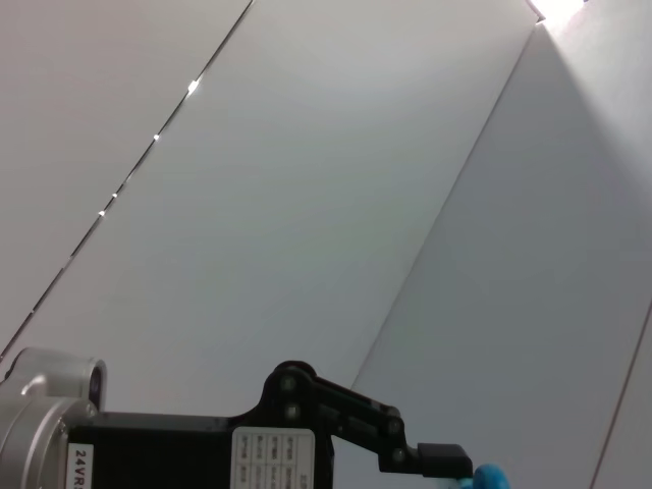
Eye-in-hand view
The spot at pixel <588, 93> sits 83.9 centimetres from the camera.
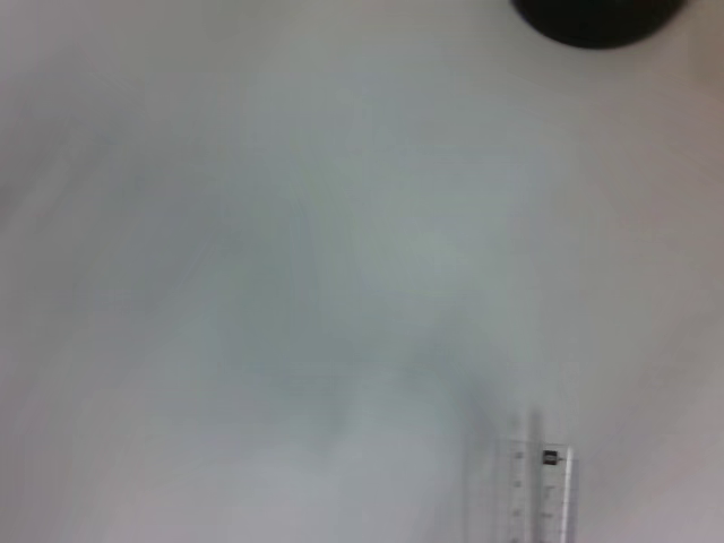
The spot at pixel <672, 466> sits 25.6 centimetres from the camera.
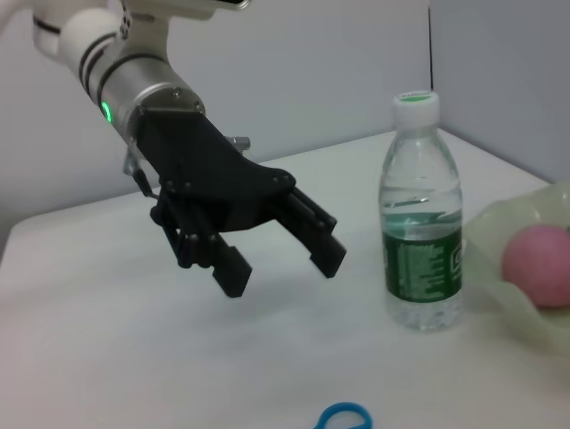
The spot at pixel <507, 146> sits 73.2 centimetres from the camera.
